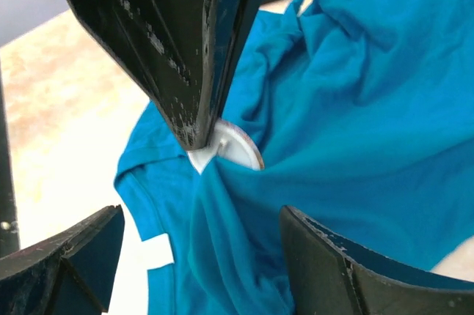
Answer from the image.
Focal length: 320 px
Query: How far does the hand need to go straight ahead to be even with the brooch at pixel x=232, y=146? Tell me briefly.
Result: About 1.9cm.
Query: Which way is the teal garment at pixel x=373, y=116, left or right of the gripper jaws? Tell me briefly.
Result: Should be right.
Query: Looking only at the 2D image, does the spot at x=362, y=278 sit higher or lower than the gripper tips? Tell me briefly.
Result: The spot at x=362, y=278 is lower in the 2D image.
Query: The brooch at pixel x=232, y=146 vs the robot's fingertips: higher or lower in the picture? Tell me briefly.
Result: In the picture, the brooch at pixel x=232, y=146 appears higher than the robot's fingertips.
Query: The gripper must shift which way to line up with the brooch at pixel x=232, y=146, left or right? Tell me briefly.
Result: Right.
